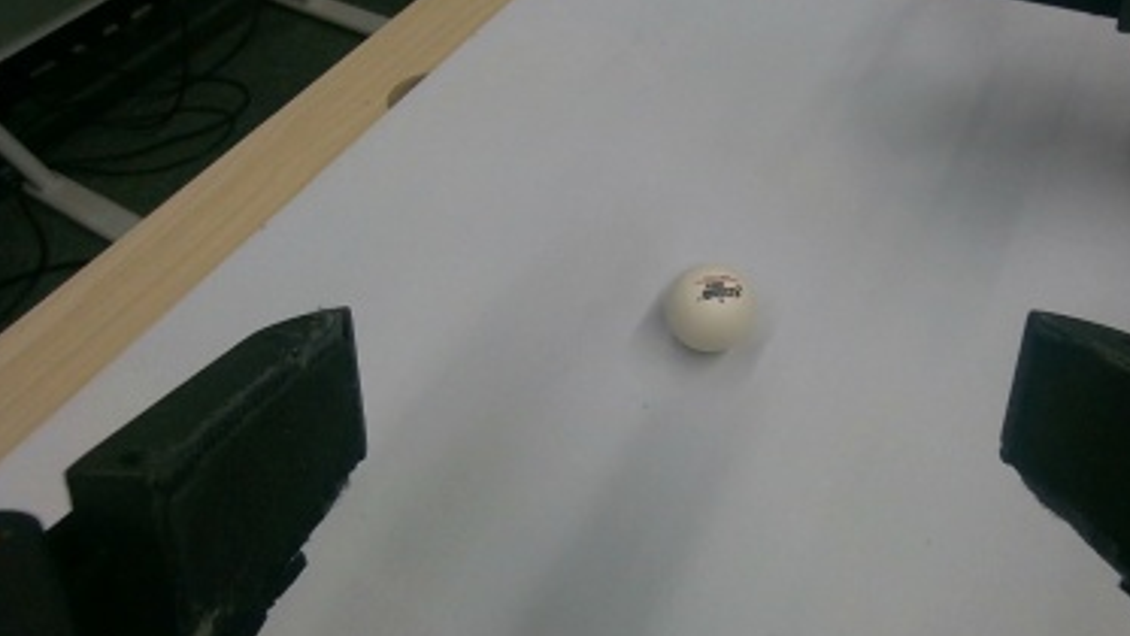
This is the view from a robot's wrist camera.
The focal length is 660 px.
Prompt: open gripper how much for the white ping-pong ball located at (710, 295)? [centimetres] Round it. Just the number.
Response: 4

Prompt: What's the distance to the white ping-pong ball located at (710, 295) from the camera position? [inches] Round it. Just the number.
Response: 11

